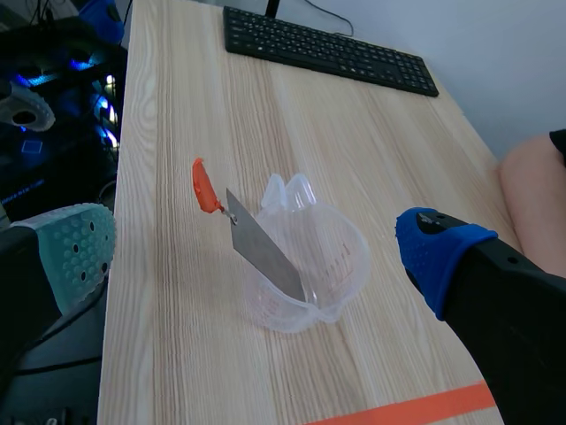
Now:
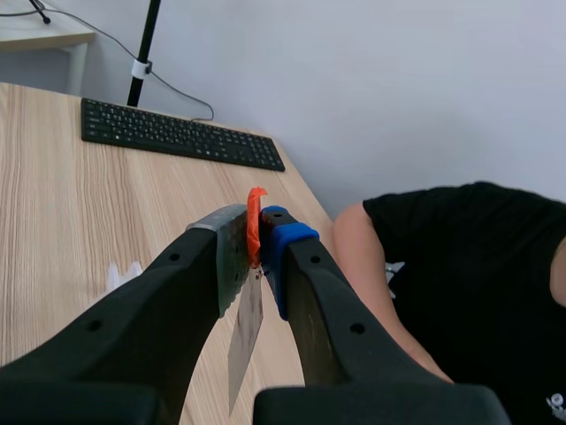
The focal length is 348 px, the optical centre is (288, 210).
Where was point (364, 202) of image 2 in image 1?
[551, 134]
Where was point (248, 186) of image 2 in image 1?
[397, 110]
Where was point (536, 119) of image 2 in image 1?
out of view
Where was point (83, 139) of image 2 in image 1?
[227, 50]
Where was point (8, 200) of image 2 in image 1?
[164, 106]
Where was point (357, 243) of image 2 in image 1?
[541, 184]
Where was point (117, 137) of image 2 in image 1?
[260, 48]
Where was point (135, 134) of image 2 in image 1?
[278, 45]
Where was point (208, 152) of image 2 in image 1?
[353, 70]
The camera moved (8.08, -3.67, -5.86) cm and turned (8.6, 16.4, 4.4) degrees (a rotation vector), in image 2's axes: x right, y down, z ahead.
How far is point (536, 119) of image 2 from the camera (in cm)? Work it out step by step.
Match in image 1: out of view, so can't triangulate
Depth by eye ≈ 69.1 cm
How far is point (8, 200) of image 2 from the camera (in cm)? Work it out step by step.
Match in image 1: (164, 106)
Lens distortion: small
Corrected for the turn = (164, 106) rotated by (-8.6, -16.4, -4.4) degrees = (35, 164)
Parallax in y = 164 - 200 = -36 px
Pixels from centre = 164 - 210 = -46 px
Depth = (focal length × move down - pixels from centre × move ahead) / parallax = (348 × (-3.67) - (-46) × (-5.86)) / (-36) = (-1277.16 - 269.56) / (-36) = -1546.72 / (-36) = 43.0 cm
